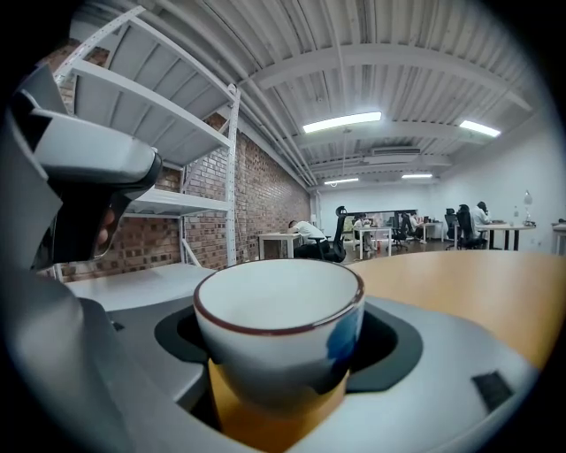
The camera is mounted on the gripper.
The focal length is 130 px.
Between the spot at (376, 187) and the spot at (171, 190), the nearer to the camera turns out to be the spot at (171, 190).
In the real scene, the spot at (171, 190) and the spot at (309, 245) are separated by 1.8 meters, point to point.
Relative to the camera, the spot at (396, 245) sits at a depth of 3.1 meters.
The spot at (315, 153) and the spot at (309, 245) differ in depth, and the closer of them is the spot at (309, 245).
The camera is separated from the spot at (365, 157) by 2.9 meters.
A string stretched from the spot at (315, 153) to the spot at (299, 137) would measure 1.0 meters.
